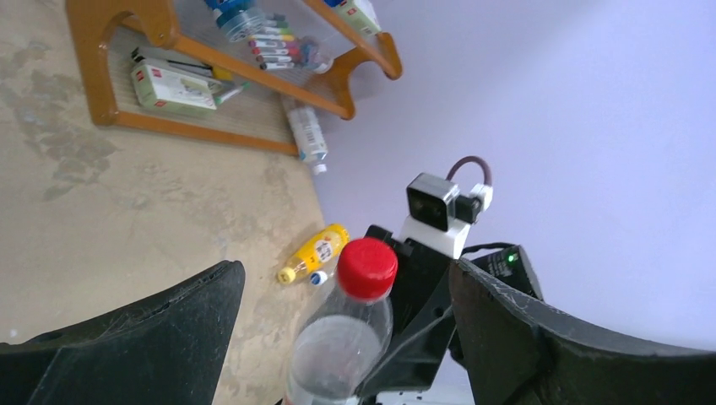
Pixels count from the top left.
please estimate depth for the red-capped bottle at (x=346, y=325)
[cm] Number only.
20.8
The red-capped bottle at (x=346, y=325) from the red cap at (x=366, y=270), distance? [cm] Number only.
4.3
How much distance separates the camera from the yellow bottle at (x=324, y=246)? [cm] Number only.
76.5
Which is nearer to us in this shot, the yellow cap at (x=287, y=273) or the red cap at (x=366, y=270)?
red cap
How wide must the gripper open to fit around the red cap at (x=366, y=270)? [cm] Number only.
3.1
